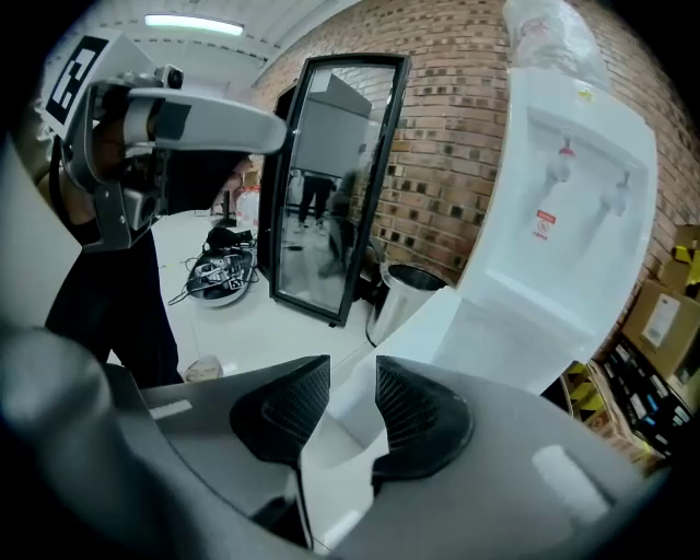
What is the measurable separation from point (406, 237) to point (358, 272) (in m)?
0.32

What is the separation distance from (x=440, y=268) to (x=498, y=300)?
0.47 meters

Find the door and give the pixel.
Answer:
(438, 351)

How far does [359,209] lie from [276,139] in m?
0.45

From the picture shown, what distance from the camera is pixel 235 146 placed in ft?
0.21

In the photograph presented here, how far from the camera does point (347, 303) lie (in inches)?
24.27

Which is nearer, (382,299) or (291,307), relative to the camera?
(382,299)

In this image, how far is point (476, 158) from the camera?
449 millimetres

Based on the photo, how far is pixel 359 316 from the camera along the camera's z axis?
2.505 ft

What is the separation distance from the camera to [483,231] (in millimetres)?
212

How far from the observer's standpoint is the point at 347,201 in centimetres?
51.6

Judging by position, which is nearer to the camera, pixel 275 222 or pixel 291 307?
pixel 275 222

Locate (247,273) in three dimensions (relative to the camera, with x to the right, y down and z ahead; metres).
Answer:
(-0.528, -0.012, 0.744)

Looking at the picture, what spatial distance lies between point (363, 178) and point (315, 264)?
349 millimetres

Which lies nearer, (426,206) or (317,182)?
(317,182)

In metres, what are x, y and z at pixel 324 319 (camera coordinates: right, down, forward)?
(-0.123, 0.187, 0.687)

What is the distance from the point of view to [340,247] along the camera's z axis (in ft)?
1.87

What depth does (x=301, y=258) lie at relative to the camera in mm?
632
